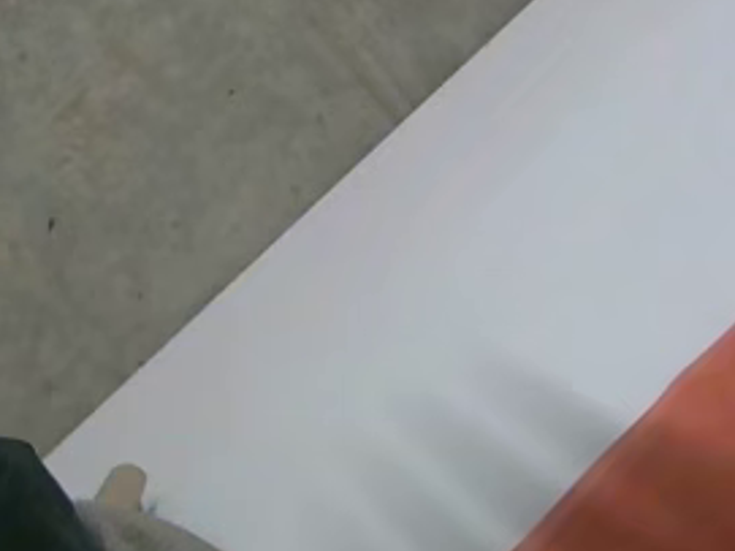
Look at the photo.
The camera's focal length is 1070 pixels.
How much distance lies between the spot at (210, 256) and the spot at (9, 137), point to point?
[a] 0.054 metres
[b] 0.219 metres
[c] 0.137 metres
[d] 0.086 metres
[c]
From the camera, how far is the spot at (210, 256)?
[a] 0.237 metres
[b] 0.660 metres
[c] 0.395 metres
[d] 1.103 metres
[b]
At what distance from the camera does the spot at (492, 52) appear?
[a] 1.017 metres
[b] 0.436 metres
[c] 1.553 metres
[d] 0.666 metres
[d]
Estimate the real-world distance between the spot at (551, 85) and the spot at (375, 403).
[a] 0.114 metres
[b] 0.221 metres
[b]
How far off is the spot at (28, 356) from whoever took this picture?
[a] 1.200 metres
[b] 2.267 metres
[c] 0.635 metres
[c]
